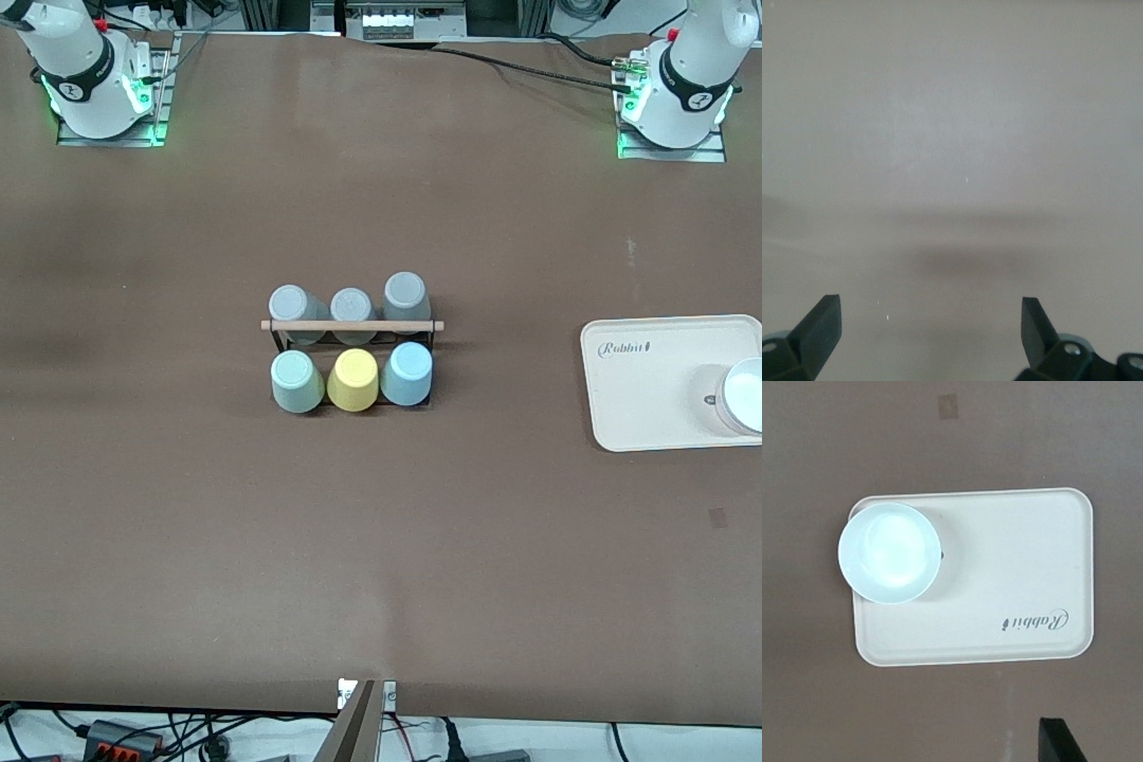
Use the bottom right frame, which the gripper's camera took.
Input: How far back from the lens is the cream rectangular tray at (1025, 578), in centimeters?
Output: around 63.2 cm
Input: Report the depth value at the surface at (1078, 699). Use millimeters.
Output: around 665 mm
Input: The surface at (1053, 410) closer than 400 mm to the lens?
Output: no
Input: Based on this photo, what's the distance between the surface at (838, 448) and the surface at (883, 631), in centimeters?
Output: around 23.9 cm
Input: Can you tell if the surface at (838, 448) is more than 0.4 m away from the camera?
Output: yes
